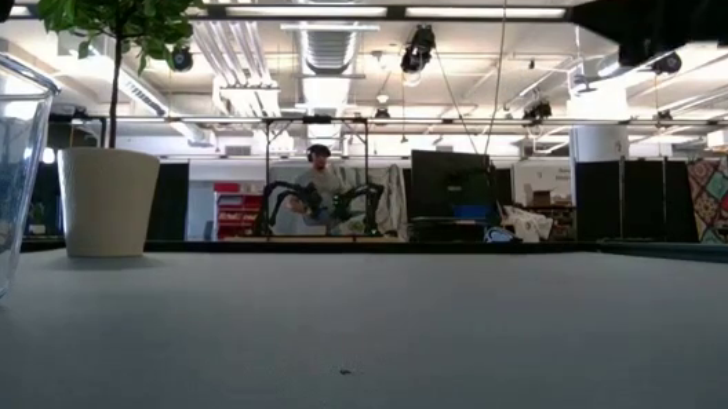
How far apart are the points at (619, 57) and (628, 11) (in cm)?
10.9
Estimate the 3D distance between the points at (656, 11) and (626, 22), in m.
0.02
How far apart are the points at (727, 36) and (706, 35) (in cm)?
1.9
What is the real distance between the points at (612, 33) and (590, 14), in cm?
3.3
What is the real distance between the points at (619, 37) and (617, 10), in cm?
3.4
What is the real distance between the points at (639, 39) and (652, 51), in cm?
5.4
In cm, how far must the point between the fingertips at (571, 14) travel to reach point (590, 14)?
1.8
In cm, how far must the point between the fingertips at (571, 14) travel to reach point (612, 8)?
3.4
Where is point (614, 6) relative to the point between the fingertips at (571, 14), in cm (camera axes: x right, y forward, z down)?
2.6, -2.3, 0.1
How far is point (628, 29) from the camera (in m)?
0.41
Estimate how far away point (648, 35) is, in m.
0.41
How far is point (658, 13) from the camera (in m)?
0.40
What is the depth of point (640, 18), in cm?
40.3
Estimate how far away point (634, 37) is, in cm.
43.1
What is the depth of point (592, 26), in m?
0.43
